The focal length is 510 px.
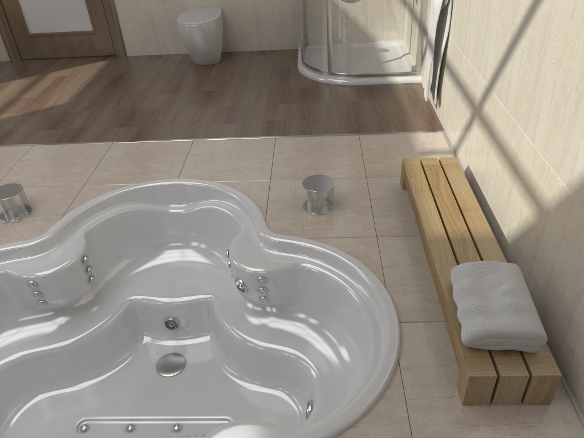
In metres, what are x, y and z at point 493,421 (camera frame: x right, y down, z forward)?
(0.59, 0.59, 1.48)

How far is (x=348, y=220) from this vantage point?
232 centimetres

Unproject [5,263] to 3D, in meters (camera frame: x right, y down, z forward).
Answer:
(-1.28, 0.20, 2.26)

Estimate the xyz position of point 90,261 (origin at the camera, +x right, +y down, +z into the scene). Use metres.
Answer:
(-0.96, 0.20, 2.41)

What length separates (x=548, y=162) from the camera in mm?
1670

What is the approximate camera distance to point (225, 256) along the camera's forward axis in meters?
2.70

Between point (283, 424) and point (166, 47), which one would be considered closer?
point (283, 424)

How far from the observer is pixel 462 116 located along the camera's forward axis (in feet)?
8.62

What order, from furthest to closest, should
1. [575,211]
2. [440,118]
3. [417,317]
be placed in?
[440,118], [417,317], [575,211]

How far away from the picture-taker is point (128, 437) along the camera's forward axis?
2.19 metres

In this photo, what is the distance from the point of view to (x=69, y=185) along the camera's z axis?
8.89 feet

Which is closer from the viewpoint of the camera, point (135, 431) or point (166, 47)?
point (135, 431)

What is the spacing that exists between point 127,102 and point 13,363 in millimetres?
1996

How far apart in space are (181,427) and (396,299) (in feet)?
3.70

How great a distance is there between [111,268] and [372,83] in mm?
2213

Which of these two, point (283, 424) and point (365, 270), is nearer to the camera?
point (365, 270)

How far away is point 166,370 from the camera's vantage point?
96.9 inches

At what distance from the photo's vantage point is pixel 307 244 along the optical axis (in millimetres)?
2164

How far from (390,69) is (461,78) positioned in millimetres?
1056

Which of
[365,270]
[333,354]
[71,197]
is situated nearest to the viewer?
[365,270]

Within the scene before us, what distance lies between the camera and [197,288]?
2576 millimetres

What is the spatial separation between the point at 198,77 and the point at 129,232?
176 centimetres

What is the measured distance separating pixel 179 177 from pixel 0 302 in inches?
40.6
